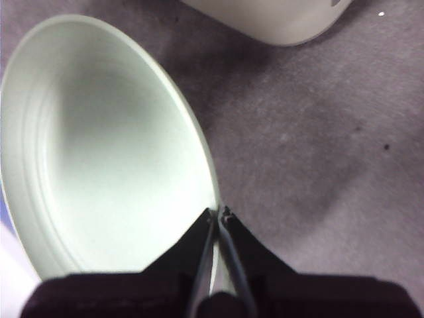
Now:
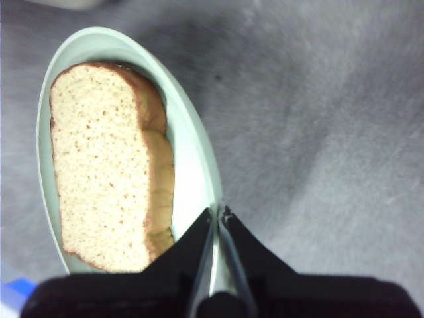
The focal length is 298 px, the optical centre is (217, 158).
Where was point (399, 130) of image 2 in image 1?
out of view
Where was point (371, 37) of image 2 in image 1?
out of view
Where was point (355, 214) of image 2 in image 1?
out of view
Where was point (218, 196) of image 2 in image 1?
moved
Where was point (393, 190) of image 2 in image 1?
out of view
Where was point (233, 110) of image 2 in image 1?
[391, 180]
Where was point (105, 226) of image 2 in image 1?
hidden
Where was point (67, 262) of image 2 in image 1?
hidden
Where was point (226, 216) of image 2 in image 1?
on the gripper
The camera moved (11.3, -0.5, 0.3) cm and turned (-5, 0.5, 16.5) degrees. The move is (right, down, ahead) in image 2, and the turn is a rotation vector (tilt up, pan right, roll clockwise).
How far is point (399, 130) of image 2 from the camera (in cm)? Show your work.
Match in image 1: out of view, so can't triangulate
Estimated depth ≈ 19.3 cm
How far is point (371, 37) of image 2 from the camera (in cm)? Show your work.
Match in image 1: out of view, so can't triangulate
Estimated depth ≈ 19.1 cm
